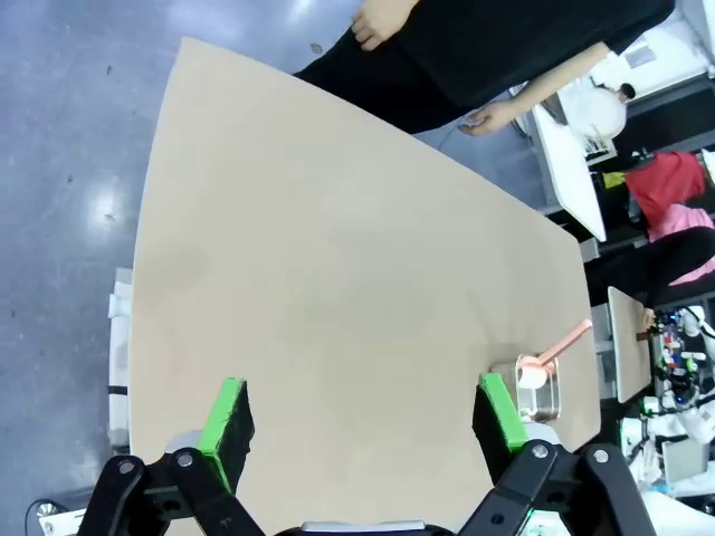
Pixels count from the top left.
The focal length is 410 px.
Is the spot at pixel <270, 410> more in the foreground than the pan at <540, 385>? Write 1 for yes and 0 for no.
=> 1
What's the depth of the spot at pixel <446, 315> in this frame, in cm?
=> 56.7cm, roughly.
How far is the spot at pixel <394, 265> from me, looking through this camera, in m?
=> The camera is 0.519m from the spot at pixel <394, 265>.
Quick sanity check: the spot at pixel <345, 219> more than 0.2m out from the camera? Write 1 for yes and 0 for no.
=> 1
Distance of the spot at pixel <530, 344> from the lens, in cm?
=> It's roughly 73.7cm from the lens.
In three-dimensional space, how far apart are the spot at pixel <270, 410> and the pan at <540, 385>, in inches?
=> ~20.6in
